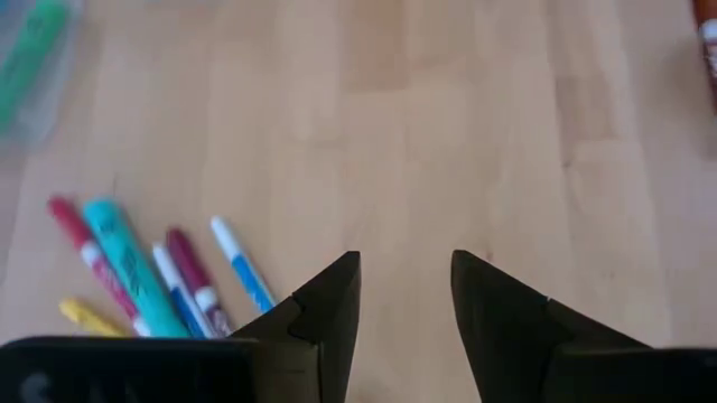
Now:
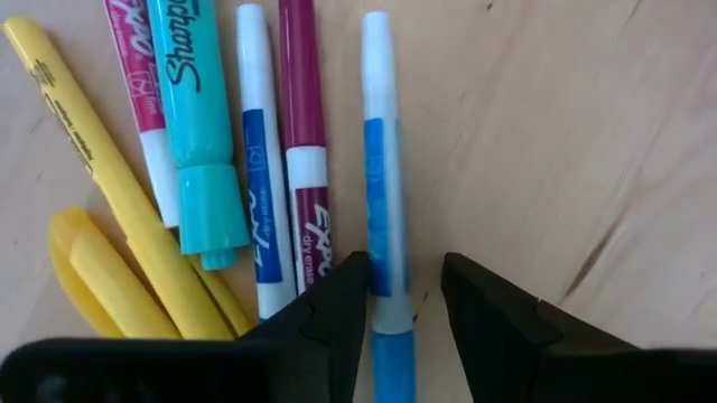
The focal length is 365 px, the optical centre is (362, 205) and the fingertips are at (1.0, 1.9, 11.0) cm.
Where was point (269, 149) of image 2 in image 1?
[187, 300]
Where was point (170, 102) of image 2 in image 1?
[138, 303]
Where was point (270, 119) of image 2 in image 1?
[183, 287]
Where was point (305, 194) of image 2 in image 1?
[210, 311]
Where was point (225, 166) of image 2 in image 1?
[171, 317]
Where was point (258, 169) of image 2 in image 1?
[186, 312]
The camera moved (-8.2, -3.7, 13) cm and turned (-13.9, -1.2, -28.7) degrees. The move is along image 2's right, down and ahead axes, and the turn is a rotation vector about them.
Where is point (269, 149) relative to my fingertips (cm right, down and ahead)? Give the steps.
Same point in image 1: (187, 300)
Lens distortion: small
Corrected for the turn = (187, 300) rotated by (13.9, 1.2, 28.7) degrees = (195, 121)
Disparity in x = 195 - 269 = -74 px
Pixels from centre = 195 - 362 = -167 px
Depth = (focal length * move right - pixels from centre * move ahead) / disparity = (365 * (-8.2) - (-167) * 13) / (-74) = (-2993 - (-2171)) / (-74) = -822 / (-74) = 11.1 cm
Right of the camera = (x - centre x) * depth / focal length = (269 - 362) * 11.1 / 365 = -2.8 cm
Down from the camera = (y - centre y) * depth / focal length = (149 - 205) * 11.1 / 365 = -1.7 cm
Offset = (right, down, depth) - fingertips = (-2.8, -1.7, 11.1) - (1.0, 1.9, 11.0) = (-3.8, -3.6, 0.1) cm
Is that point where the fingertips would close? no
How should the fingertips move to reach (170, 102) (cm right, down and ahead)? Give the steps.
Same point in image 1: (138, 303)
Lens distortion: small, but the parallax is too slight for a reliable depth
Depth by eye ~ 9.7 cm
Right of the camera = (x - centre x) * depth / focal length = (170 - 362) * 9.7 / 365 = -5.1 cm
Down from the camera = (y - centre y) * depth / focal length = (102 - 205) * 9.7 / 365 = -2.7 cm
Offset = (right, down, depth) - fingertips = (-5.1, -2.7, 9.7) - (1.0, 1.9, 11.0) = (-6.1, -4.6, -1.3) cm
Is that point where the fingertips would close? no
